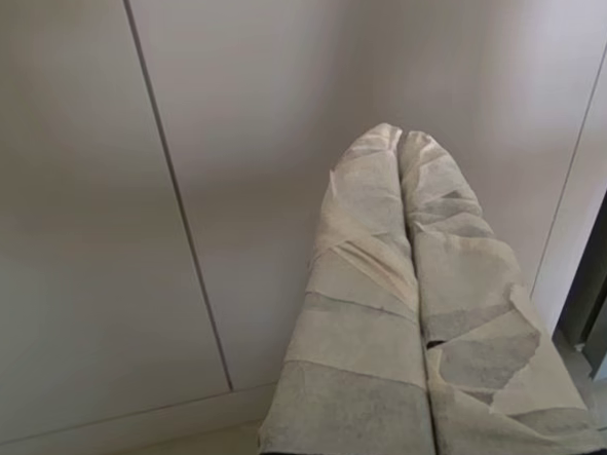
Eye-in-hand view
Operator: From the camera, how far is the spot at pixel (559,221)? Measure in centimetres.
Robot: 88.2 centimetres
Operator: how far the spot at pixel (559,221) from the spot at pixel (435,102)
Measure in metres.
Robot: 0.315 metres
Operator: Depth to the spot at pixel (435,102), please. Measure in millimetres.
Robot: 675 millimetres
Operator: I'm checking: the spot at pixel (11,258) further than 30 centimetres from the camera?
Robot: yes
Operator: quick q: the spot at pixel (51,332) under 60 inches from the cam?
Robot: yes
